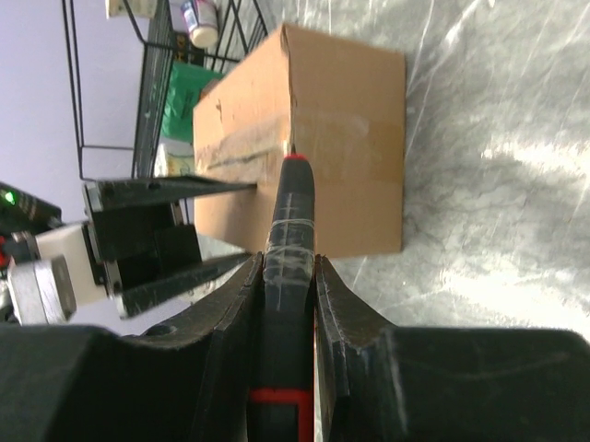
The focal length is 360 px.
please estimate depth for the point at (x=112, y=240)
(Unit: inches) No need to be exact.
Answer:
Estimated at 11 inches.
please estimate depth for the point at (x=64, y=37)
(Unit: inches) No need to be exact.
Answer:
Estimated at 30 inches.
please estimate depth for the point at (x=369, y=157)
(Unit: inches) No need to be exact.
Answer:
Estimated at 10 inches.
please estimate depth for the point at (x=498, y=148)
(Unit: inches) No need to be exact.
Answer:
Estimated at 9 inches.
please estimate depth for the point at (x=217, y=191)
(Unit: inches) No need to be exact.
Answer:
Estimated at 12 inches.
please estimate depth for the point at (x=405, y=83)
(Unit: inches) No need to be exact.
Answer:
Estimated at 11 inches.
